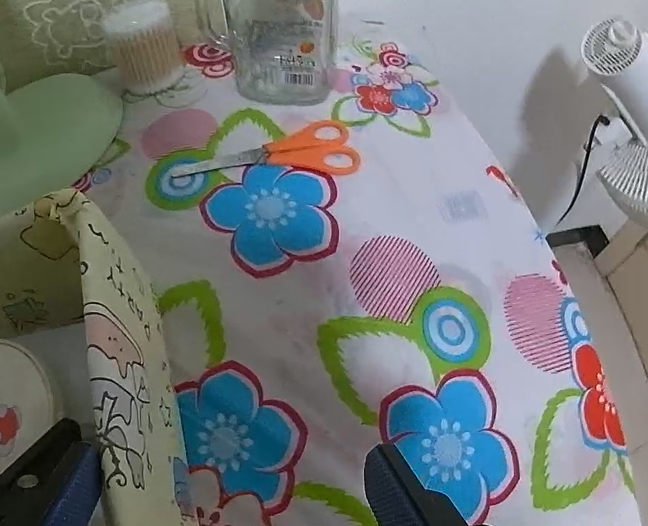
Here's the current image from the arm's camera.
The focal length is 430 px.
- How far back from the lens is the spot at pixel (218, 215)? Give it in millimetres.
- about 258 millimeters
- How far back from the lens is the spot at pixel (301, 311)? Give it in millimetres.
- about 228 millimeters
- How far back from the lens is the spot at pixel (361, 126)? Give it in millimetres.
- about 308 millimeters
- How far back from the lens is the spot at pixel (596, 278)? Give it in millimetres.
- about 1132 millimeters
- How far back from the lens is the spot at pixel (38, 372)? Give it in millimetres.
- about 141 millimeters
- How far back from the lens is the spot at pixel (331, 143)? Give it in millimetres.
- about 296 millimeters
